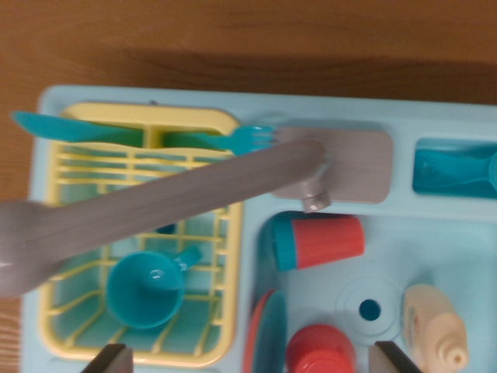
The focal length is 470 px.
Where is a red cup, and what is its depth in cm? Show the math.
Pixel: (318, 349)
Opposite edges: (286, 348), (352, 348)
Size in pixels = 352 - 286 = 66 px
Actual size ~ 5.3 cm
Depth = focal length * actual size / size in pixels = 470 * 5.3 / 66 = 37.7 cm
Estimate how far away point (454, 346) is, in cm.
29.8
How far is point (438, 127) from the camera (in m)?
0.327
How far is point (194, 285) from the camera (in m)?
0.402
